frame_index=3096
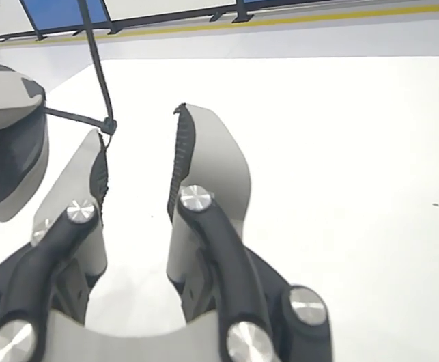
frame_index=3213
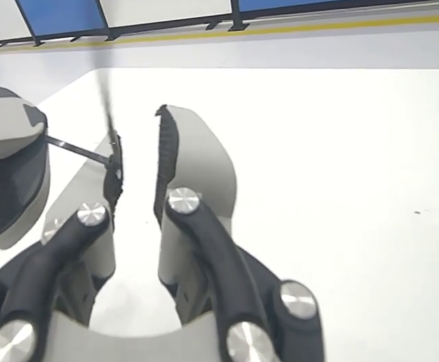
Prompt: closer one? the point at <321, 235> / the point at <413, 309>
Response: The nearer one is the point at <413, 309>.

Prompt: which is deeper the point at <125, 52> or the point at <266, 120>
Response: The point at <125, 52>, I'd say.

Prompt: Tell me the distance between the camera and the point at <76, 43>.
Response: I'd estimate 2.848m.

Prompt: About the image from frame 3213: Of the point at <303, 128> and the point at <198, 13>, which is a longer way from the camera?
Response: It's the point at <198, 13>.

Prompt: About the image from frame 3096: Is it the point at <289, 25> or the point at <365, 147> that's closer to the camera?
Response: I'd say the point at <365, 147>.

